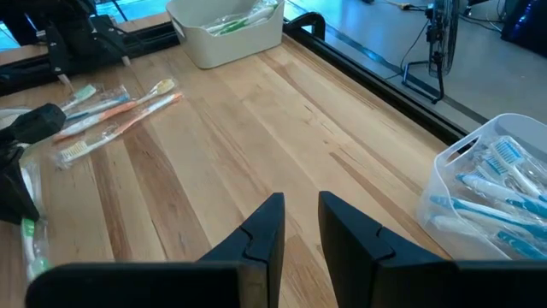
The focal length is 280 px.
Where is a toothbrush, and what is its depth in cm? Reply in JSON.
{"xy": [164, 86], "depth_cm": 45.8}
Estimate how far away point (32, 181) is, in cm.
34.1
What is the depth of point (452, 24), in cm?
155.0
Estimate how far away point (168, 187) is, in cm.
33.0
